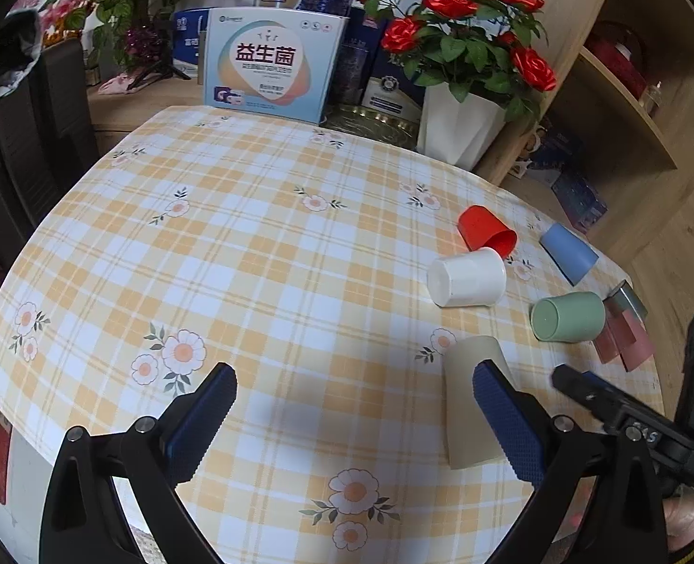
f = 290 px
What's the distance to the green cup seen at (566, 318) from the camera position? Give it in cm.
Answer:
Somewhere near 26 centimeters.
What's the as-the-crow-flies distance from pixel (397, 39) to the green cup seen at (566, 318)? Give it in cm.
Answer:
Just about 43 centimeters.
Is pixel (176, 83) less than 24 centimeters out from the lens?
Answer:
No.
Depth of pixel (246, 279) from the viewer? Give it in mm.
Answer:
It's about 252 millimeters away.
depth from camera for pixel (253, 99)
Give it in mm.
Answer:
Depth: 474 millimeters.
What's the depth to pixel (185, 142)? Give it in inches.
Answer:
Approximately 14 inches.
